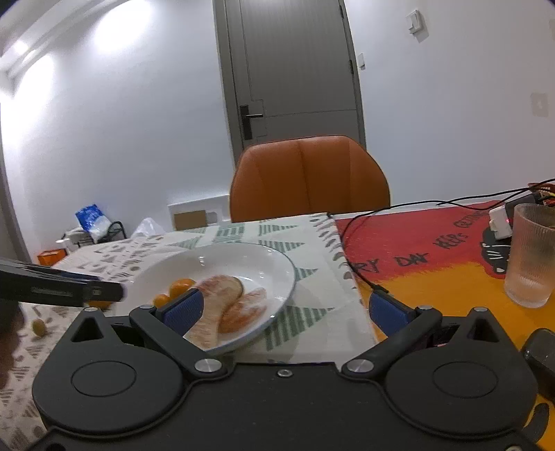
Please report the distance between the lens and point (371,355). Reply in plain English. From the viewpoint of this photo, point (371,355) is 6.1 centimeters away.
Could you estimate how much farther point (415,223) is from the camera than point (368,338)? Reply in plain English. In this image, point (415,223) is behind point (368,338) by roughly 24.4 centimeters.
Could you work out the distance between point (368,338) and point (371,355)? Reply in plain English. Point (371,355) lies at a distance from point (368,338) of about 15.2 centimeters.
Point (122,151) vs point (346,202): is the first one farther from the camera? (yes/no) yes
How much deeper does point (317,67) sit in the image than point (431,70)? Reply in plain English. Relative to the camera, point (317,67) is deeper than point (431,70) by 74.0 centimeters.
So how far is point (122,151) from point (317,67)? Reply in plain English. Point (122,151) and point (317,67) are 148.4 centimeters apart.
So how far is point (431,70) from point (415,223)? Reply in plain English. The segment joining point (431,70) and point (415,223) has a length of 69.6 centimeters.
